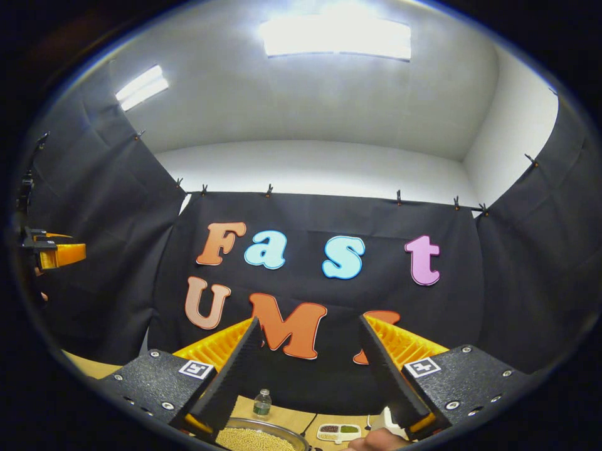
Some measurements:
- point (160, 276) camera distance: 27.1 inches
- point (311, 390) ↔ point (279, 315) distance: 15.5 inches
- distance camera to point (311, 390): 21.6 inches
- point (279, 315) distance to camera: 28.0 inches
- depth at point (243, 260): 33.1 inches
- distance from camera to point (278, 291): 30.0 inches
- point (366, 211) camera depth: 36.5 inches
